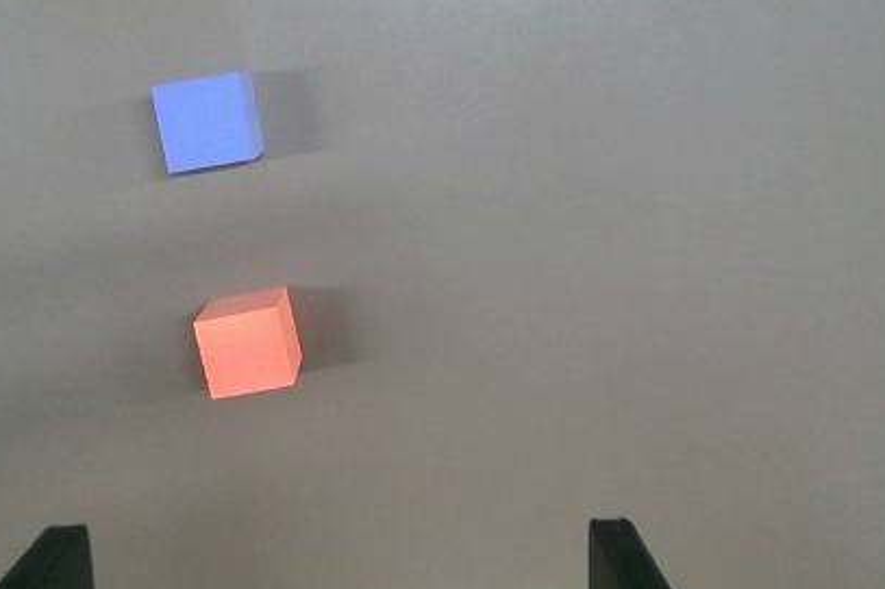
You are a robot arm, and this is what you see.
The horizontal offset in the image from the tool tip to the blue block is 4.4 inches left.
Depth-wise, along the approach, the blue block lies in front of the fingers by 16.6 inches.
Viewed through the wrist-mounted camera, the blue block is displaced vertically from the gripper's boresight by 3.3 inches up.
